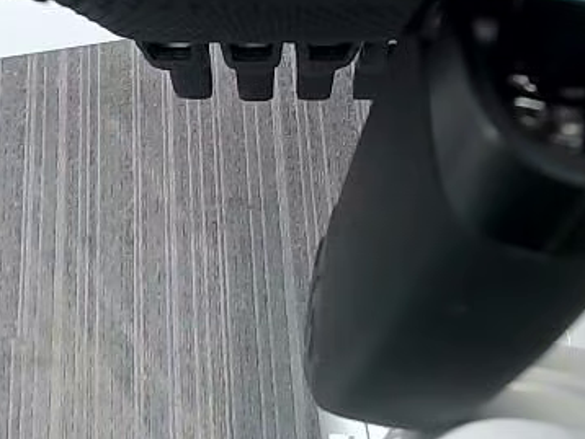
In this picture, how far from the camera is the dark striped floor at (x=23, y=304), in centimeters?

Around 67.0 cm.

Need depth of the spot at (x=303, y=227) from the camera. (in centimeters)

It's 64.3 cm away.

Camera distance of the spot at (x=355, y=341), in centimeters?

The depth is 7.8 cm.

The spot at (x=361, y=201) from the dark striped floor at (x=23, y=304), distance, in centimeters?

Close to 72.1 cm.

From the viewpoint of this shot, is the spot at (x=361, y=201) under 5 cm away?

No

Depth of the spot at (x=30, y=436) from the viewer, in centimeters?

64.3 cm from the camera.

